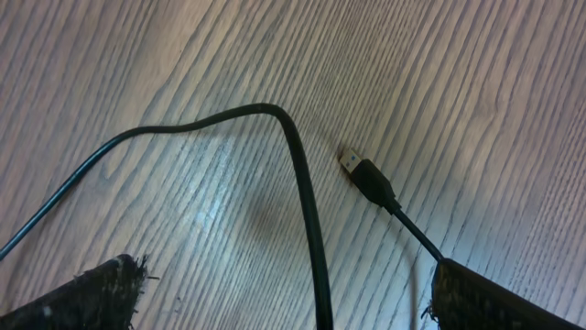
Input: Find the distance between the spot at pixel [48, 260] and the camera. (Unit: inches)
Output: I'd say 7.9 inches.
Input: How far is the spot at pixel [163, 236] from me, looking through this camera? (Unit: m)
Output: Roughly 0.201 metres.
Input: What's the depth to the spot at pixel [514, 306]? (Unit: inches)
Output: Approximately 2.5 inches.
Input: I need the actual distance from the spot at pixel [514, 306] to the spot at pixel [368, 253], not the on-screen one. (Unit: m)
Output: Close to 0.138 metres.
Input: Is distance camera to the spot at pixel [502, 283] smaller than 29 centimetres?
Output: Yes.
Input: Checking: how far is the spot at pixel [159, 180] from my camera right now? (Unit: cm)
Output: It's about 20.2 centimetres away.
